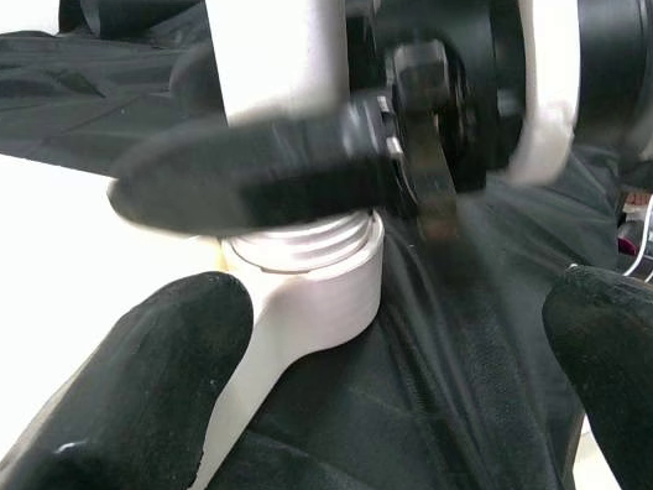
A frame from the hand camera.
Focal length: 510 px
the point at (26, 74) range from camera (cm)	37
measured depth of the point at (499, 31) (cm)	11
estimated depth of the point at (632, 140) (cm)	12
